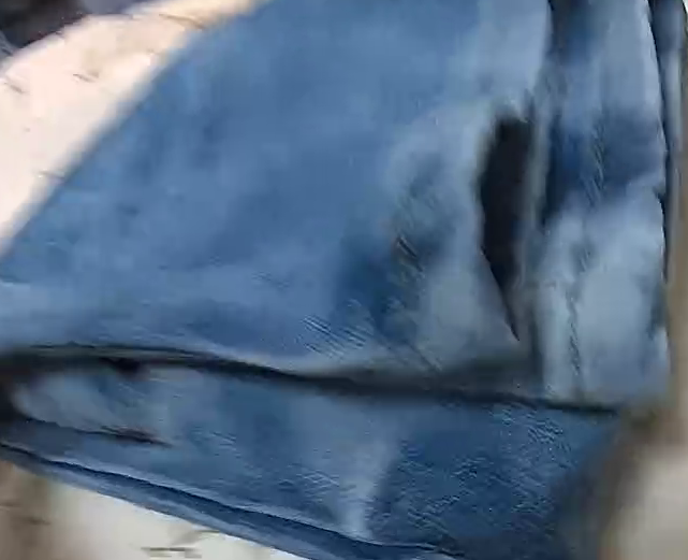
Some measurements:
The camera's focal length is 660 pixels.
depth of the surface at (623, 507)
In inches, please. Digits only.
5.2
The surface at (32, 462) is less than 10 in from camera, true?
Yes
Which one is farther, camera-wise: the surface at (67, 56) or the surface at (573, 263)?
surface at (67, 56)
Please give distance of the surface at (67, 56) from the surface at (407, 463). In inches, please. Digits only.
19.6
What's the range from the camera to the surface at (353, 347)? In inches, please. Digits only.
4.6
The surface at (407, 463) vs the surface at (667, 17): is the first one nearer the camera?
Yes
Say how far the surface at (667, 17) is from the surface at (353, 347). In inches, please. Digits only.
5.8
